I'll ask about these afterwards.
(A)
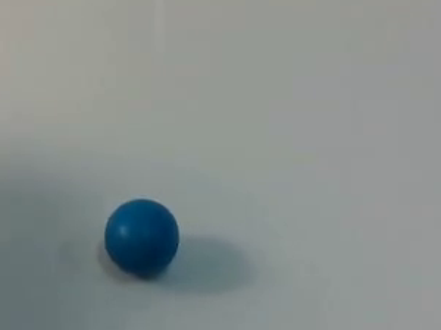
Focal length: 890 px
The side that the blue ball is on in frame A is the left.
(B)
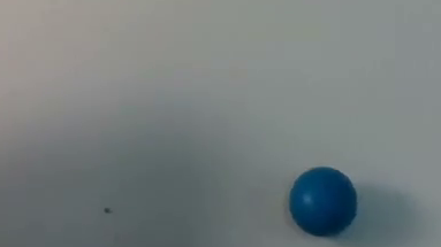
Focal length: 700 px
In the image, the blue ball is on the right.
